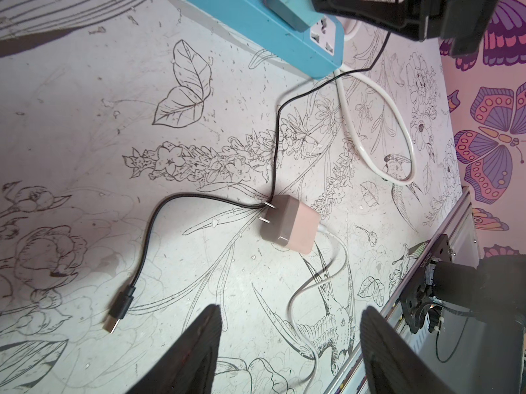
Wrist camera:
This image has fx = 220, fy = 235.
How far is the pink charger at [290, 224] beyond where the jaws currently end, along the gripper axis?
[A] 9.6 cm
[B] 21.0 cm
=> [A] 9.6 cm
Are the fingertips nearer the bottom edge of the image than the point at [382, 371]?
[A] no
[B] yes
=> [A] no
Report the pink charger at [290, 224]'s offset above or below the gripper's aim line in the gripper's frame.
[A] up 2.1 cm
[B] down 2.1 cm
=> [B] down 2.1 cm
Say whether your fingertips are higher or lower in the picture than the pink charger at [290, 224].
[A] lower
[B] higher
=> [A] lower
